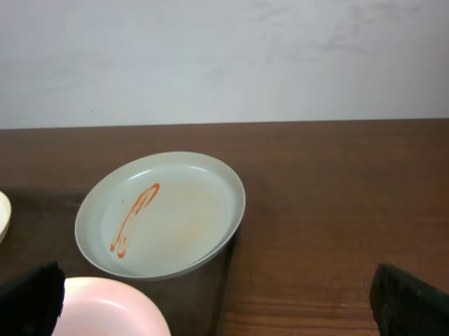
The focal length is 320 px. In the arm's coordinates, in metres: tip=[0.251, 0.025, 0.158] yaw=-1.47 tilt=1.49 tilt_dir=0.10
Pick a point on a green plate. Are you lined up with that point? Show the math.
Green plate: at (161, 213)
Spot straight below the gripper: below the image
Error right in the image ≈ -0.079 m
Error up in the image ≈ 0.239 m
Image right, in the arm's axes = (cos(yaw), sin(yaw)) = (cos(-1.47), sin(-1.47)) = (0.101, -0.995)
Image up, in the arm's axes = (-sin(yaw), cos(yaw)) = (0.995, 0.101)
Move = error right × image right + error up × image up = -0.079 × (0.101, -0.995) + 0.239 × (0.995, 0.101) = (0.230, 0.103) m
Goal = tip + move = (0.251, 0.025) + (0.230, 0.103) = (0.481, 0.128) m
Length of the move = √(0.230² + 0.103²) = 0.252 m
Lined up (within 0.02 m)? 0.252 ≥ 0.02, so no
